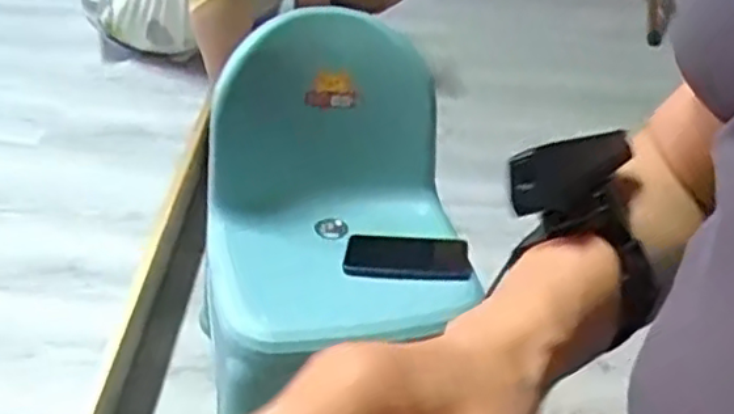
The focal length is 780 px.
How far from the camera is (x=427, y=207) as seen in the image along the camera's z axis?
1.054m

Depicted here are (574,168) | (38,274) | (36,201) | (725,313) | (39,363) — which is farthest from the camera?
(36,201)

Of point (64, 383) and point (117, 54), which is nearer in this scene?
point (64, 383)

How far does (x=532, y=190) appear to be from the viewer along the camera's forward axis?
1.192 ft

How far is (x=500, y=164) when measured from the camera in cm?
210.0

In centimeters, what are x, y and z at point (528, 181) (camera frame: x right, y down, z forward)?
(7.5, -1.2, 36.3)

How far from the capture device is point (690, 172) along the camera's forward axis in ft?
1.312

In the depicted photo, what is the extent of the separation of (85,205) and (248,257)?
49.1 cm

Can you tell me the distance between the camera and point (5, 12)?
1.629 metres

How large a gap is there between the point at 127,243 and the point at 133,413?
11.04 inches

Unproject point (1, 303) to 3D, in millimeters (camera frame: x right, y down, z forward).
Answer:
(-495, 131, 1058)

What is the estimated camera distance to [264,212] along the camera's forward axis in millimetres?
1065

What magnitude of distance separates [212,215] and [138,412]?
0.438 m

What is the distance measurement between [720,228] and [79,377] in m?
0.904

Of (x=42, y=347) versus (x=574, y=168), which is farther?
(x=42, y=347)

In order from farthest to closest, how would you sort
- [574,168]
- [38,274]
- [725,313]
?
[38,274]
[574,168]
[725,313]

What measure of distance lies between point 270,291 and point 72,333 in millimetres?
275

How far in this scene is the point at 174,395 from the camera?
3.751 feet

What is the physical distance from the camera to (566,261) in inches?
14.29

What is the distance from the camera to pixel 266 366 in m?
0.852

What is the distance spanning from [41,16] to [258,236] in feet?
3.081

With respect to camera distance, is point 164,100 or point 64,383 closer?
point 64,383

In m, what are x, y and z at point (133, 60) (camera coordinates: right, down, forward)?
(-0.439, -0.274, 1.466)
